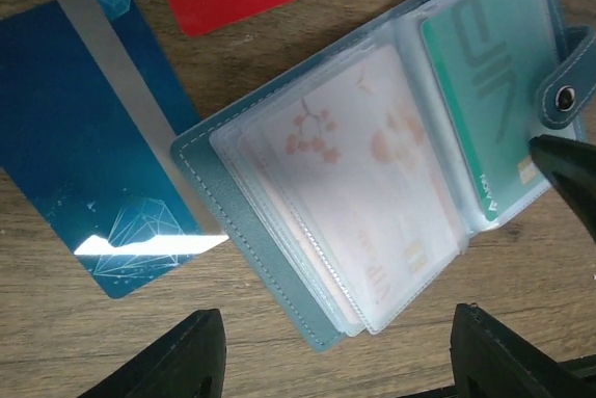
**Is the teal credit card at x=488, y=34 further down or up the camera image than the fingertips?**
up

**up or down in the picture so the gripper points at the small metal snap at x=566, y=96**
up

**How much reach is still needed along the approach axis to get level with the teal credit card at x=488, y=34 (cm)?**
8.3

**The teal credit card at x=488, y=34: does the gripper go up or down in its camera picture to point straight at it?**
up

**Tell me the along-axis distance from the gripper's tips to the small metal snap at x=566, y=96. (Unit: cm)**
8.2

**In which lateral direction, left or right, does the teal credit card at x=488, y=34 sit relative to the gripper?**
right

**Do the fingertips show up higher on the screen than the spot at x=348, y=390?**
yes

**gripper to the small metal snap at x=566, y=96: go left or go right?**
right

